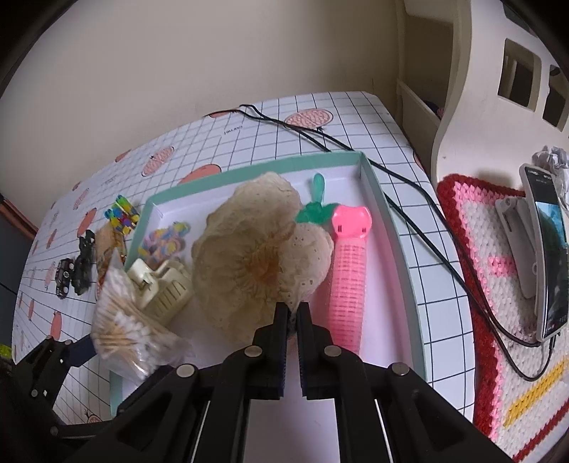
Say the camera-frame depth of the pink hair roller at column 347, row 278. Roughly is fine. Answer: 0.13 m
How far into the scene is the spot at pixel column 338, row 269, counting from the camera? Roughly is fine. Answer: 0.13 m
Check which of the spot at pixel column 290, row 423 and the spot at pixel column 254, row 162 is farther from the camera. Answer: the spot at pixel column 254, row 162
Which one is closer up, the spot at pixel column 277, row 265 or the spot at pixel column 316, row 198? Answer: the spot at pixel column 277, row 265
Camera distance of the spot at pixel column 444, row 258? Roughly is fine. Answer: 0.14 m
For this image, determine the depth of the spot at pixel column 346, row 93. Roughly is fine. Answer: 0.29 m
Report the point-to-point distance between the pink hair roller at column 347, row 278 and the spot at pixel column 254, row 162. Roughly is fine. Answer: 0.18 m
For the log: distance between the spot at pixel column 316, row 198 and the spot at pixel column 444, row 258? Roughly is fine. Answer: 0.12 m
